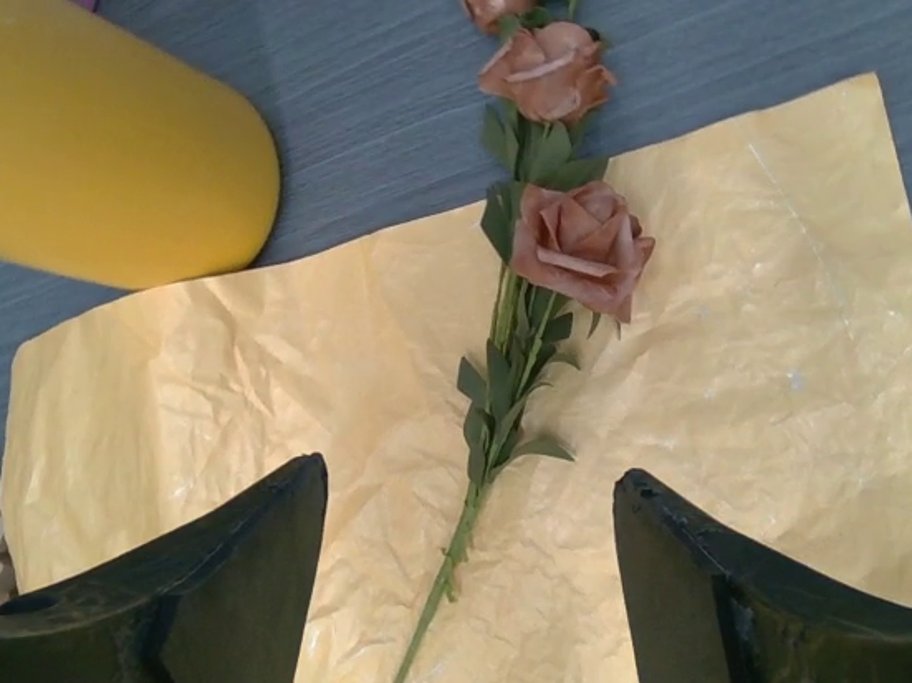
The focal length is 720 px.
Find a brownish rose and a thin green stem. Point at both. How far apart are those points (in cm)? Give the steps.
Brownish rose: at (581, 248), depth ≈ 28.0 cm
Thin green stem: at (454, 554), depth ≈ 35.7 cm
Difference in the image plane ≈ 14.6 cm
Depth difference = 35.7 - 28.0 = 7.7 cm
Distance = √(difference in the image plane² + depth difference²) = √(14.6² + 7.7²) = 16.5 cm
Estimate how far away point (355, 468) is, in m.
0.381
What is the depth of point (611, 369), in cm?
34.0
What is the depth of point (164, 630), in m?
0.075
